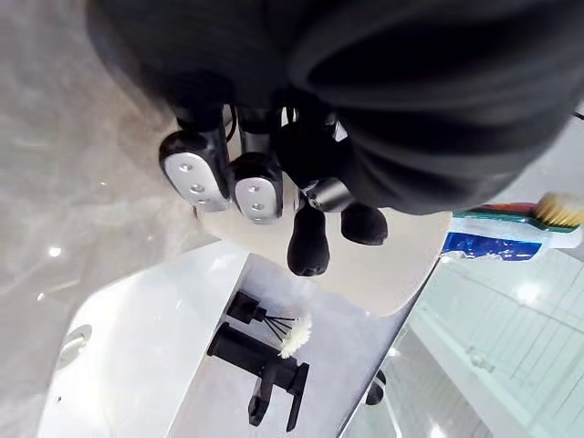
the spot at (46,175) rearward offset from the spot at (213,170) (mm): 51
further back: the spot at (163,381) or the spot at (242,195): spot at (163,381)
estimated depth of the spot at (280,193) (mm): 100
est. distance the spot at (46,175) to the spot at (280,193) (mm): 131
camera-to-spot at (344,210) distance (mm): 109
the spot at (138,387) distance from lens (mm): 385
